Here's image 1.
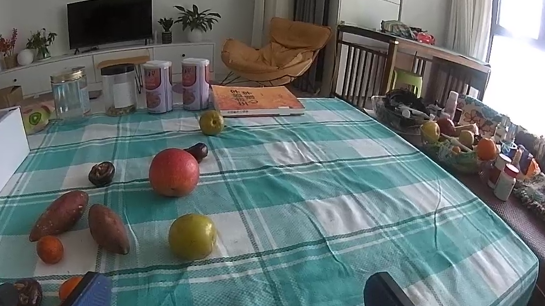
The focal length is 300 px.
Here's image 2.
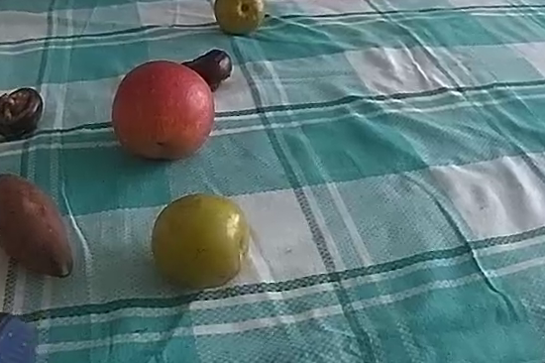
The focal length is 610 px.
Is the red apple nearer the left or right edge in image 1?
left
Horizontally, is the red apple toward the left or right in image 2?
left
